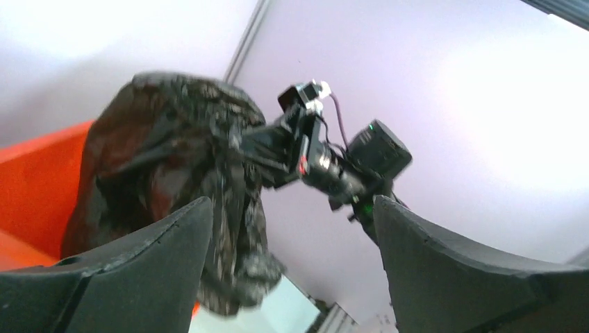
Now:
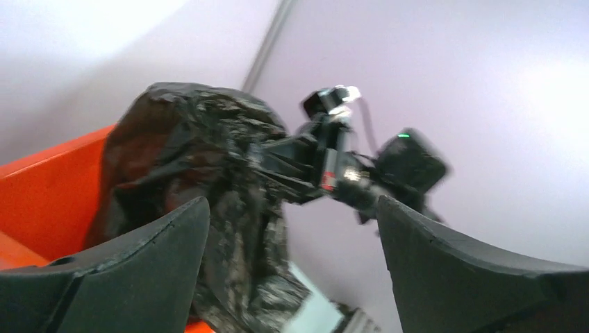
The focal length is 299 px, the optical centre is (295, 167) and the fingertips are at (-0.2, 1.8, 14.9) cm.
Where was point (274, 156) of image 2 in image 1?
[254, 142]
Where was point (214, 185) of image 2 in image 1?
[197, 167]
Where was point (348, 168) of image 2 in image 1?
[322, 156]
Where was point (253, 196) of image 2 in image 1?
[234, 177]
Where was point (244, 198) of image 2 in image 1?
[226, 178]
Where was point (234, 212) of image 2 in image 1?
[218, 190]
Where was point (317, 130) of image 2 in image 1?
[294, 119]
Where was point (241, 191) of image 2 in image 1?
[223, 171]
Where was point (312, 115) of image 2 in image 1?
[289, 107]
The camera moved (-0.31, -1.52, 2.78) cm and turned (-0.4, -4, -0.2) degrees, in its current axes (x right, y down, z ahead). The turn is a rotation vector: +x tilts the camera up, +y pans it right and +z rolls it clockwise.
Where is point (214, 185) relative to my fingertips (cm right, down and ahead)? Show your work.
In image 1: (197, 167)
Lens distortion: small, but there's too little parallax to triangulate reliably
Depth by eye ~ 28.3 cm
Right of the camera = (x - centre x) * depth / focal length = (214 - 295) * 28.3 / 299 = -7.7 cm
Down from the camera = (y - centre y) * depth / focal length = (185 - 167) * 28.3 / 299 = 1.7 cm
Offset = (right, down, depth) - fingertips = (-7.7, 1.7, 28.3) - (-0.2, 1.8, 14.9) = (-7.5, -0.1, 13.4) cm
Would closing now pinch that exact spot? no
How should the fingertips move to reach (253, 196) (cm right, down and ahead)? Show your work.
In image 1: (234, 177)
Lens distortion: small, but there's too little parallax to triangulate reliably
Depth by eye ~ 28.2 cm
Right of the camera = (x - centre x) * depth / focal length = (253 - 295) * 28.2 / 299 = -4.0 cm
Down from the camera = (y - centre y) * depth / focal length = (196 - 167) * 28.2 / 299 = 2.7 cm
Offset = (right, down, depth) - fingertips = (-4.0, 2.7, 28.2) - (-0.2, 1.8, 14.9) = (-3.8, 0.9, 13.3) cm
Would closing now pinch that exact spot? no
